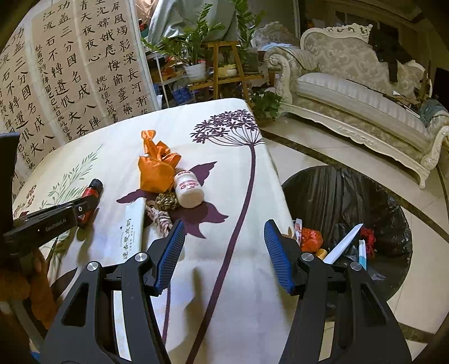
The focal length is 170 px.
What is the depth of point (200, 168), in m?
0.207
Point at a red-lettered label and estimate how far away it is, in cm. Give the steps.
Location: (188, 186)
Endpoints: (179, 187), (197, 182)
Size in pixels = √((197 - 179)² + (187 - 182)²) = 19 px
Real size ≈ 1.7 cm
Distance = focal length × real size / size in pixels = 170 × 1.7 / 19 = 15.2 cm
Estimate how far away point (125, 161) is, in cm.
24.5
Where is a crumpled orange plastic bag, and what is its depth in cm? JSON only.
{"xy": [157, 167], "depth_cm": 15.5}
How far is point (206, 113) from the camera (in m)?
0.322
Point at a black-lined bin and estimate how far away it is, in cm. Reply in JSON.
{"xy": [364, 202], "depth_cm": 26.6}
